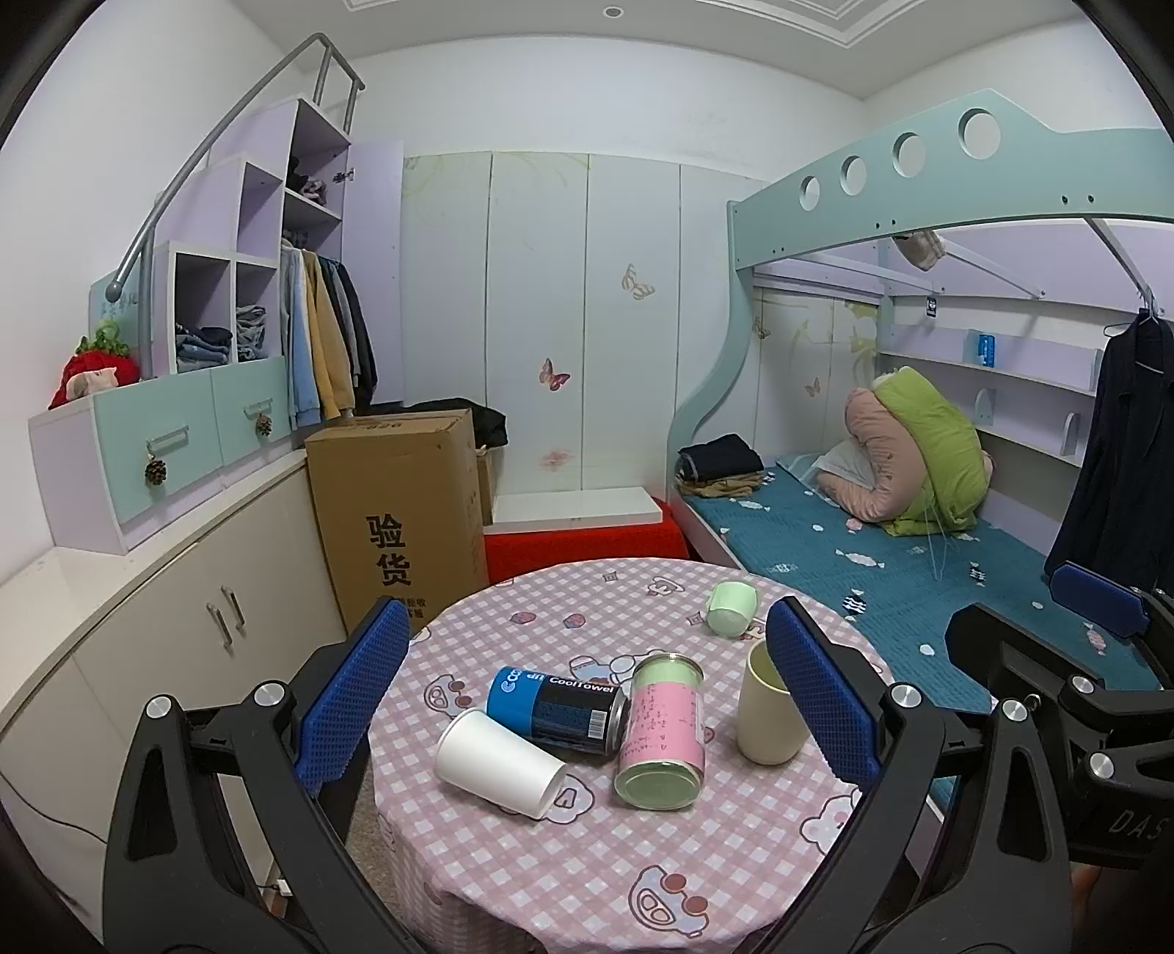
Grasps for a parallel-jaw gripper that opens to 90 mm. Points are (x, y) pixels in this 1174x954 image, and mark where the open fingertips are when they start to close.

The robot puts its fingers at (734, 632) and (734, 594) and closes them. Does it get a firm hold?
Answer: Yes

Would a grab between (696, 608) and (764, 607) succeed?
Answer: Yes

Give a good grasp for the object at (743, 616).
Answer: [[704, 601], [759, 619]]

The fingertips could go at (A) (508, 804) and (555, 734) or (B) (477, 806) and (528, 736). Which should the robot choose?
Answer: B

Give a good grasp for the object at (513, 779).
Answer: [[475, 804], [528, 738]]

